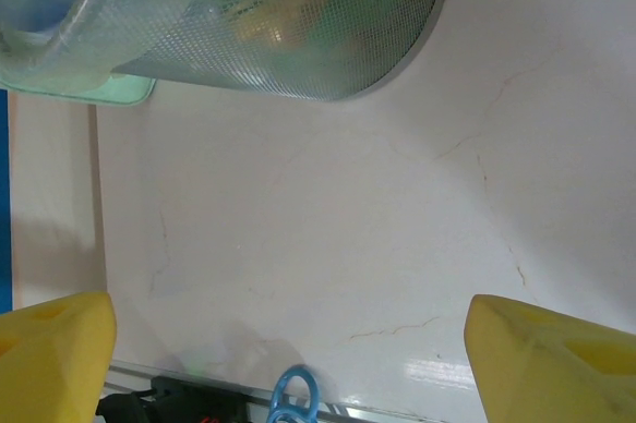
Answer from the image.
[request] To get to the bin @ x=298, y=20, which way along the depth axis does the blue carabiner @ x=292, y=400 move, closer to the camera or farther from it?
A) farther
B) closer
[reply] B)
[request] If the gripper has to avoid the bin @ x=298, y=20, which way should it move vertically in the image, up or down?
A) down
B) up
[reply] A)
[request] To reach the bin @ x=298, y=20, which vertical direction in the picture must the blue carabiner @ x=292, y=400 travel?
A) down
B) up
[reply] B)
